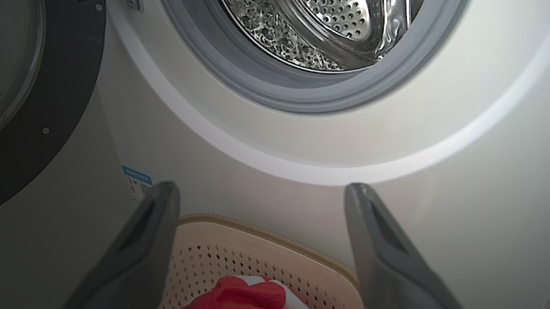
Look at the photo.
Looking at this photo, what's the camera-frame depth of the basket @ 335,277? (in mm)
471
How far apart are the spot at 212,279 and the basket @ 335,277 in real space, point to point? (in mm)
197
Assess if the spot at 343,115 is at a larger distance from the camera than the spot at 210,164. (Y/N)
N
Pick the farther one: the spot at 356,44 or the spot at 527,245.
spot at 356,44
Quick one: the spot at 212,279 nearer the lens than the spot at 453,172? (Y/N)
N
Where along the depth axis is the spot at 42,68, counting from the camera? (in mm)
404
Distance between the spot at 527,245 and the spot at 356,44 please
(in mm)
473
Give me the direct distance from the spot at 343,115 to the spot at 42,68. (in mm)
300
